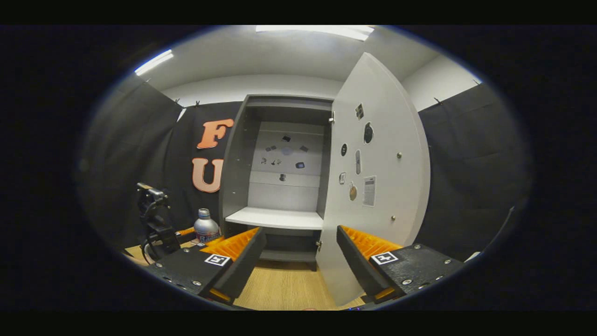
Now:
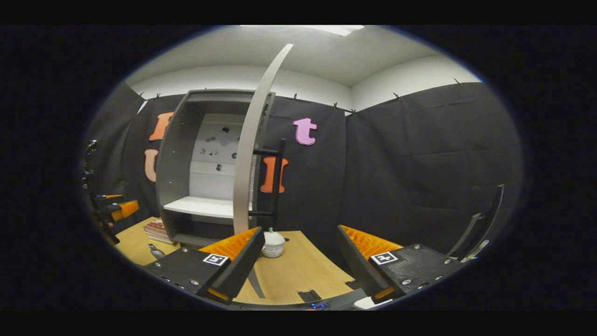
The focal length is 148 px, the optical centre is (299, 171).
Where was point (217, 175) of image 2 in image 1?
[281, 185]
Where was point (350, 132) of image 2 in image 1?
hidden
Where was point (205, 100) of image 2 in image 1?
[266, 105]
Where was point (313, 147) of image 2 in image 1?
hidden
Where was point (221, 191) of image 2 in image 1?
[285, 202]
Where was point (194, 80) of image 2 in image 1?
[234, 89]
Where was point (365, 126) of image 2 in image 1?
hidden
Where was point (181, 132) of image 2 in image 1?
[244, 139]
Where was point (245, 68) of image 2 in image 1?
[286, 79]
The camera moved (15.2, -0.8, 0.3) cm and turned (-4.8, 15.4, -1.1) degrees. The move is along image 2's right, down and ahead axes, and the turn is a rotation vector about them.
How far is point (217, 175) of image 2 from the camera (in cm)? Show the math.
Match in image 1: (281, 185)
Lens distortion: too large to triangulate
Depth by eye ≈ 73.8 cm
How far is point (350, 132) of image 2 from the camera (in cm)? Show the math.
Match in image 1: hidden, so can't triangulate
Depth by eye ≈ 127.4 cm
